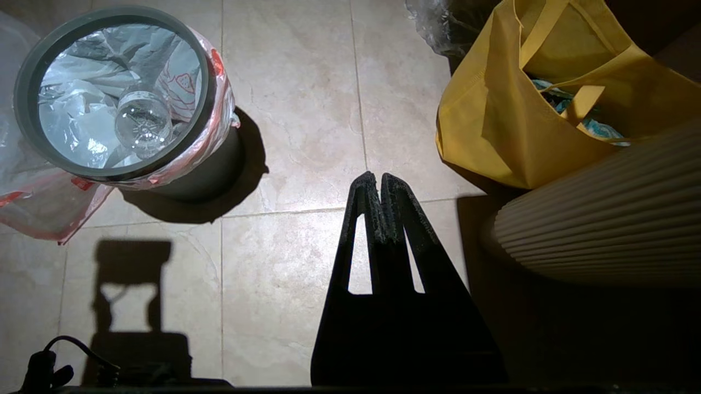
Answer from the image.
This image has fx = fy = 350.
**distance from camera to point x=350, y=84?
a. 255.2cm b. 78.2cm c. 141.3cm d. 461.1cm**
b

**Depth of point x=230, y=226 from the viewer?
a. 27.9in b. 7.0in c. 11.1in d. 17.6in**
a

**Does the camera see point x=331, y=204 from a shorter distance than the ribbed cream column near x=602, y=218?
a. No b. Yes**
a

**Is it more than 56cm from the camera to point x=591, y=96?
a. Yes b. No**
b

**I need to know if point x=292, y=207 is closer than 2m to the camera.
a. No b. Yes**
b

